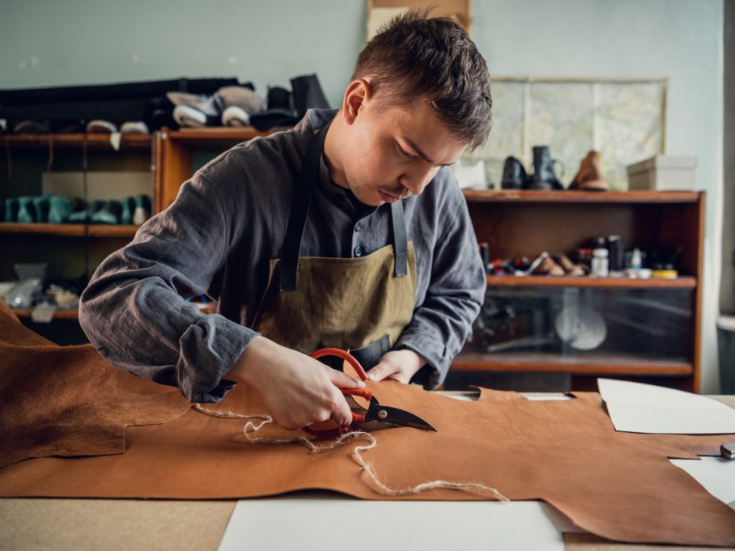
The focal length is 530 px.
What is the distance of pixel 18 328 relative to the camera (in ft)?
3.21

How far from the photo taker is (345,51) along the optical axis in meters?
2.94

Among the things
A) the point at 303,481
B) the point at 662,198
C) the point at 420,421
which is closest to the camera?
the point at 303,481

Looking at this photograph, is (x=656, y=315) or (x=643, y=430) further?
(x=656, y=315)

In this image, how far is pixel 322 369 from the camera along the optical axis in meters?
0.82

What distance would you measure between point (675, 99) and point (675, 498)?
284 centimetres

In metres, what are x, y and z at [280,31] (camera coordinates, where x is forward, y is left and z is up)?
(2.94, 0.49, 1.36)

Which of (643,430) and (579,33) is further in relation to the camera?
(579,33)

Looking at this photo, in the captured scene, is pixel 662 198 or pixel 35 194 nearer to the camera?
pixel 662 198

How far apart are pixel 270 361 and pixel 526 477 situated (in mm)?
392

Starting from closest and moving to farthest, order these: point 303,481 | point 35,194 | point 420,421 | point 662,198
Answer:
point 303,481 < point 420,421 < point 662,198 < point 35,194

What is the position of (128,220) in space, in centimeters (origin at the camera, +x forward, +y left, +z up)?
(274, 126, 29)

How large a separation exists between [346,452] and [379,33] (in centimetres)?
79

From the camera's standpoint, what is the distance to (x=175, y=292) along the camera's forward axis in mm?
872

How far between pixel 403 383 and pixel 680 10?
2920mm

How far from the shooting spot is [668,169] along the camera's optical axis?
2517mm

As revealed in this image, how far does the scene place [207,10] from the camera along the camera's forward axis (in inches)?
115

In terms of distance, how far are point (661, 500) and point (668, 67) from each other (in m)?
2.93

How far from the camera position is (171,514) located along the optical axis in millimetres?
618

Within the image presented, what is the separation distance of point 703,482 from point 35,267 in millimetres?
3199

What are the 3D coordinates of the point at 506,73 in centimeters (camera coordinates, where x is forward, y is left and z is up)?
(292, -76, 111)

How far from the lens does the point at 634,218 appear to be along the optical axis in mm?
2946

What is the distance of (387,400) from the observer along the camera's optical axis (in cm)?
97
